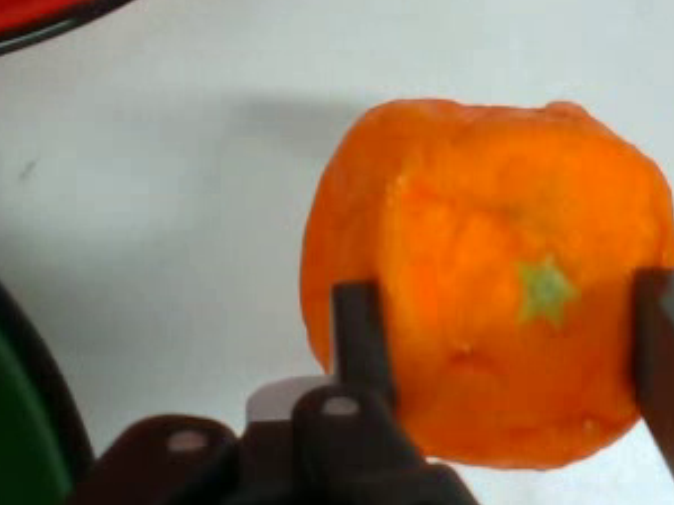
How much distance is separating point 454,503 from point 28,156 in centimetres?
18.0

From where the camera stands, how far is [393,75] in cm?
28.7

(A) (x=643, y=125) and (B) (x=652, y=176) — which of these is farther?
(A) (x=643, y=125)

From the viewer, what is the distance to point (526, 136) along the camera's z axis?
0.206 m

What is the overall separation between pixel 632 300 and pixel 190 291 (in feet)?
0.361

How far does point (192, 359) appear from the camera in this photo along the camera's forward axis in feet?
0.923

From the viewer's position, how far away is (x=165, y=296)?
281mm

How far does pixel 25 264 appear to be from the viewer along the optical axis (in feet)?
0.911

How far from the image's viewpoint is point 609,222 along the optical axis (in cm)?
20.1

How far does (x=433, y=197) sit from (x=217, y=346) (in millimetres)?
94

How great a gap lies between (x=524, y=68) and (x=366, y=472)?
0.573 ft

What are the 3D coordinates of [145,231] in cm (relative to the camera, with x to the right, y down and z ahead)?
(-4.0, -0.4, 28.1)

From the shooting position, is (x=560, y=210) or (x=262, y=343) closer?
(x=560, y=210)

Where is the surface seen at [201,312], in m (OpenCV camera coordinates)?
(-0.028, 0.012, 0.282)

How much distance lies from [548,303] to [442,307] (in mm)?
15

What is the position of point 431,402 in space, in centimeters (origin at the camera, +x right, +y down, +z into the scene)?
(1.4, 2.2, 19.8)

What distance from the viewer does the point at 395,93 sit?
0.287 m

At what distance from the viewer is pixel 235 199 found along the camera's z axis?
0.283 meters

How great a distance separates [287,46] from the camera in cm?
28.5

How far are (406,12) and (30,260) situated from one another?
0.094 meters

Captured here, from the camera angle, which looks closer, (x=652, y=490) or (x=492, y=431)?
(x=492, y=431)
